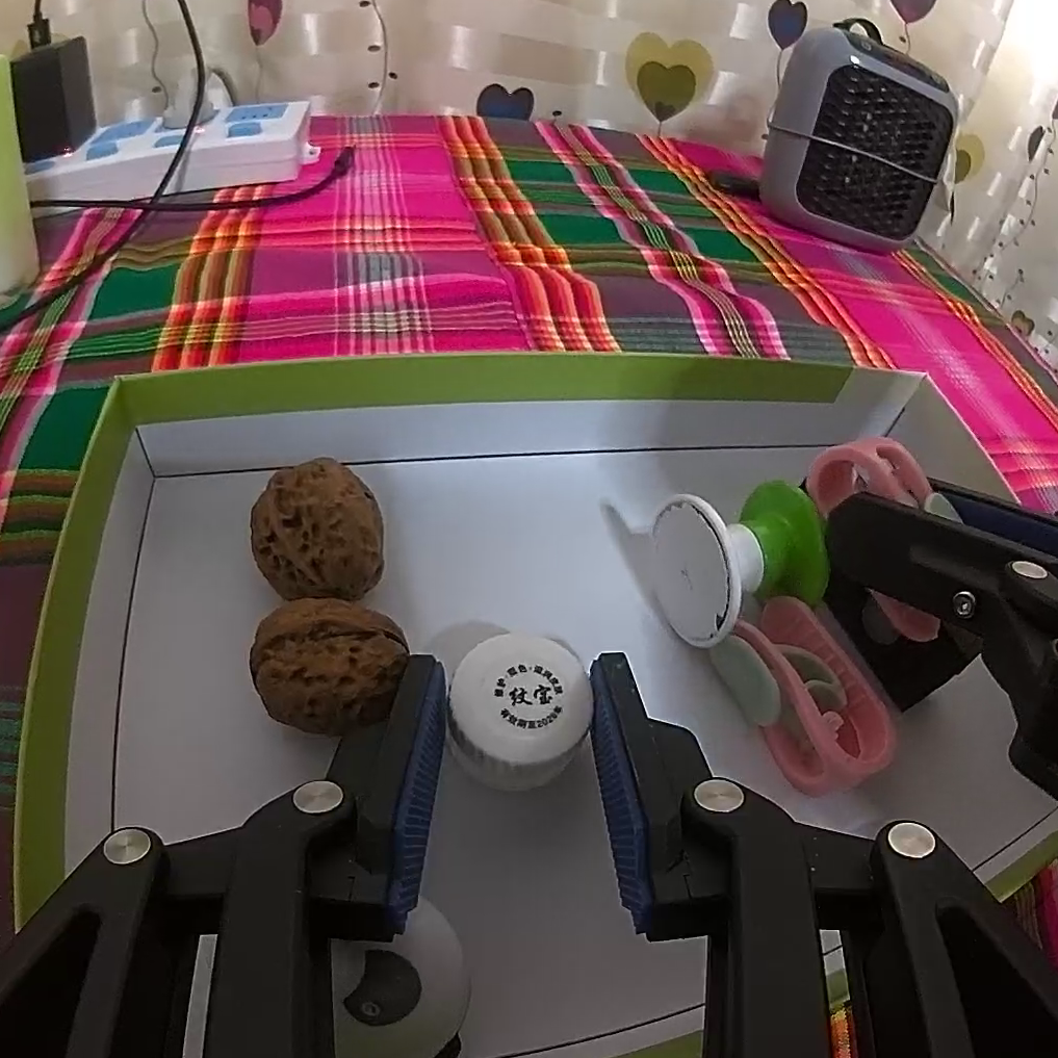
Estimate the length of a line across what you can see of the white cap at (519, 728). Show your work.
True size ≈ 2.9 cm
Edges: (517, 789), (524, 635)
Size in the image = √((524 - 517)² + (789 - 635)²) = 154 px
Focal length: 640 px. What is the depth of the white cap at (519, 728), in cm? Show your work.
Depth = focal length × true size / size in the image = 640 × 2.9 / 154 = 12.1 cm
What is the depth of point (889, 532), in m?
0.110
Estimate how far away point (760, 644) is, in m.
0.127
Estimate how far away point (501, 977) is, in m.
0.094
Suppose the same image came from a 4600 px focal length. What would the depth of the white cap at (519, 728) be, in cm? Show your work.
Depth = focal length × true size / size in the image = 4600 × 2.9 / 154 = 86.6 cm
